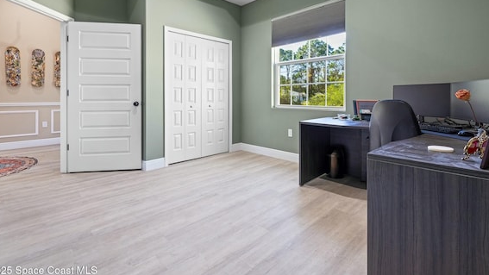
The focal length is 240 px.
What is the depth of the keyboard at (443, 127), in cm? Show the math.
Opposite edges: (420, 124), (461, 129)
Actual size ≈ 35.7 cm
Size in the image = √((461 − 420)² + (129 − 124)²) = 41 px
Depth = focal length × actual size ÷ size in the image = 240 × 35.7 ÷ 41 = 209.0 cm
